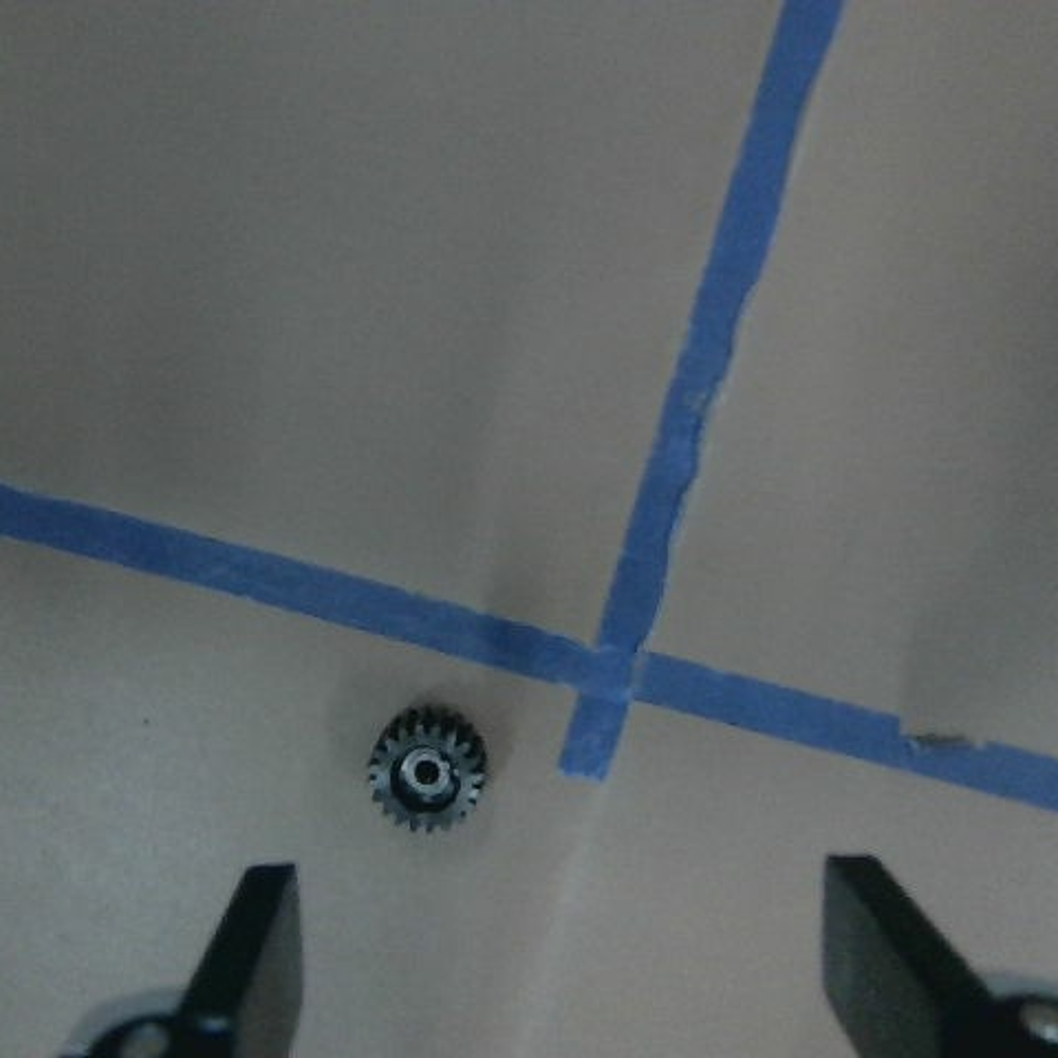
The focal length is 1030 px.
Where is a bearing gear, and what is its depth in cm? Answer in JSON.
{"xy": [428, 754], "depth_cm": 19.3}
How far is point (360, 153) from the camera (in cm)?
18.3
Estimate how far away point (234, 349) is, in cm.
19.0
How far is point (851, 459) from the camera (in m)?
0.186
